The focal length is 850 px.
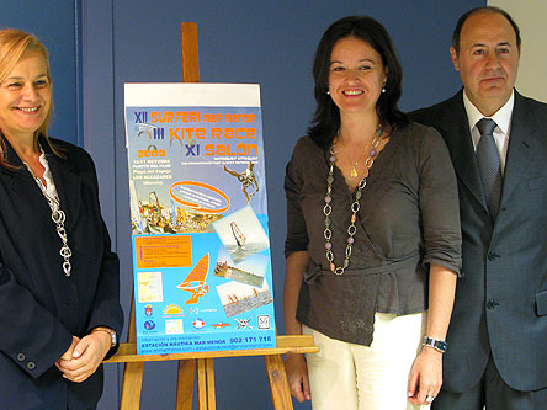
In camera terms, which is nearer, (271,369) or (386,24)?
(271,369)

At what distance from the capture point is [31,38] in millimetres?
2139

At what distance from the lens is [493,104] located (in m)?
2.53

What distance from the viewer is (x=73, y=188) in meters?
2.22

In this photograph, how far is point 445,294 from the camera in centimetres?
228

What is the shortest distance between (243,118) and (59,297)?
0.76 metres

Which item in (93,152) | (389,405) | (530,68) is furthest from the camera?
(530,68)

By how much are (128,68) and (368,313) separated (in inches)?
67.3

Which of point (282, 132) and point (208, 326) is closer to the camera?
point (208, 326)

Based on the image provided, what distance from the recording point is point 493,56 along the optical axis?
252cm

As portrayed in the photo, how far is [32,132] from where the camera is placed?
2.21 metres

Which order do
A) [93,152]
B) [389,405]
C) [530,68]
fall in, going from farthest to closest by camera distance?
[530,68]
[93,152]
[389,405]

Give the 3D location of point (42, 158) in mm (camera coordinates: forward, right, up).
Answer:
(2227, -606, 123)

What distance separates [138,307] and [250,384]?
4.83ft

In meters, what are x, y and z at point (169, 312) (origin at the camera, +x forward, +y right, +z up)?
(2.35, -0.29, -0.30)

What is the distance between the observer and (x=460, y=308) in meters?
2.46

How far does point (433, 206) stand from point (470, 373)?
1.69 feet

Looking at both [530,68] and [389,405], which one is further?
[530,68]

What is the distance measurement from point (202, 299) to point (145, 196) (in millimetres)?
330

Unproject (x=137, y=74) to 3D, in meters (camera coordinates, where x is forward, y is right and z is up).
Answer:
(3.50, -0.56, 0.54)

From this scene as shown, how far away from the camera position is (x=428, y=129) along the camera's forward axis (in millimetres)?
2379

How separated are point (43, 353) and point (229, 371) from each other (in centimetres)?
175

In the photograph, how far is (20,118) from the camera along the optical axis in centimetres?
211
